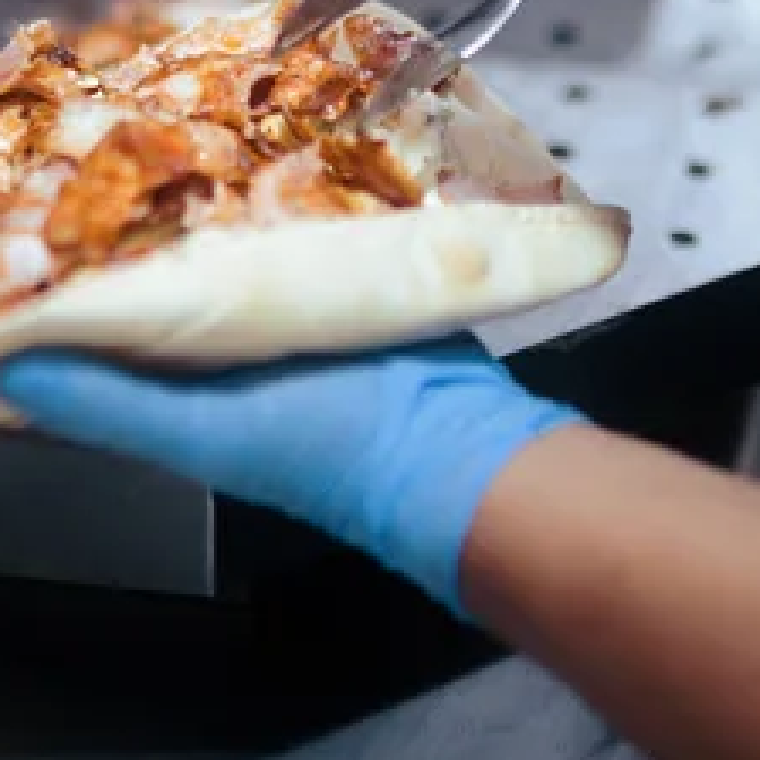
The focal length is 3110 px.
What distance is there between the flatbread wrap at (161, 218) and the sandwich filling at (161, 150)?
22 mm
